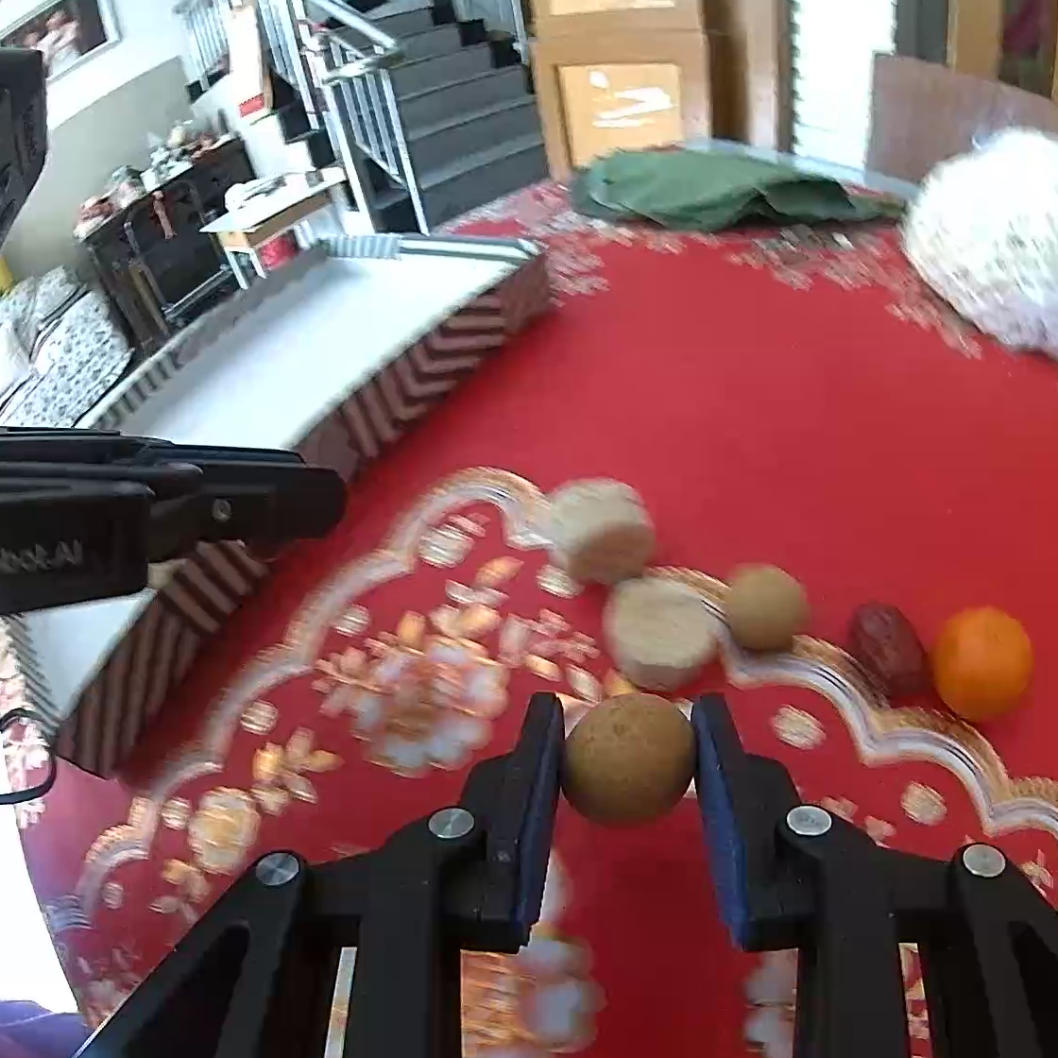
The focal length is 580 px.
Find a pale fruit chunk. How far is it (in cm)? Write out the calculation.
Pixel: (660, 633)
Endpoints: (643, 578), (678, 686)
Span in the image = √((678 - 643)² + (686 - 578)²) = 114 px
True span ≈ 3.3 cm
Depth = focal length × true span / span in the image = 580 × 3.3 / 114 = 16.8 cm
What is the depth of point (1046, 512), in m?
0.19
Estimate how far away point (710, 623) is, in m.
0.16
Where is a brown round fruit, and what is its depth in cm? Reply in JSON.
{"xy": [629, 760], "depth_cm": 10.1}
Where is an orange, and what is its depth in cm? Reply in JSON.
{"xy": [981, 654], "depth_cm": 13.6}
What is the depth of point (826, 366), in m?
0.25
